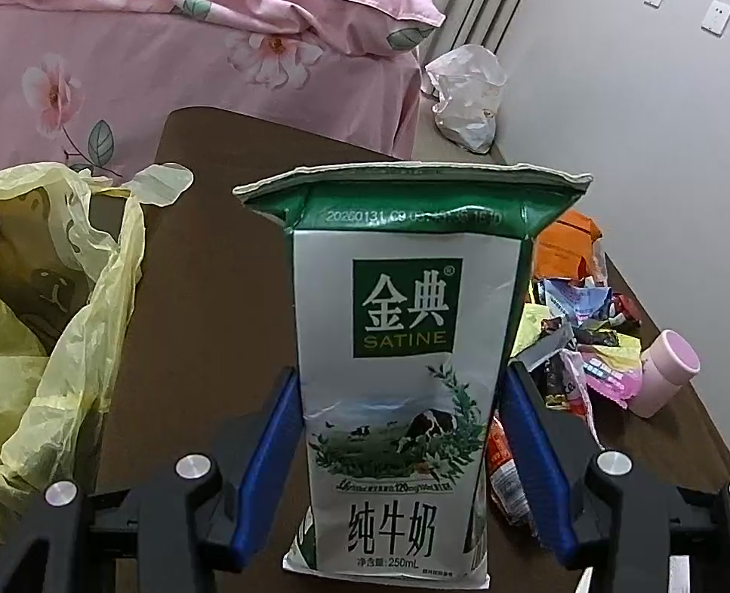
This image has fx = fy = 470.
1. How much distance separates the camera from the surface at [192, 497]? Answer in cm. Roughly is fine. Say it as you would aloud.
Seven centimetres.
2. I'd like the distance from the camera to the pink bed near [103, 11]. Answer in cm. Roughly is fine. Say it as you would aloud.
Forty-one centimetres.
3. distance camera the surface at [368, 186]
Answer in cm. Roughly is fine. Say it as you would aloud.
Ten centimetres.
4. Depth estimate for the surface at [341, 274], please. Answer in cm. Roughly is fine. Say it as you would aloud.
Ten centimetres.
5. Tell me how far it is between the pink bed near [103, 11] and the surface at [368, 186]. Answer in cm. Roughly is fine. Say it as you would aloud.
Fifty-five centimetres.
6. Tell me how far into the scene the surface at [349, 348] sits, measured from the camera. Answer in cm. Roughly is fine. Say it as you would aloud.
Eleven centimetres.
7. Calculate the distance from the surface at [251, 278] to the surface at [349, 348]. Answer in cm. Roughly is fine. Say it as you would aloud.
Nineteen centimetres.
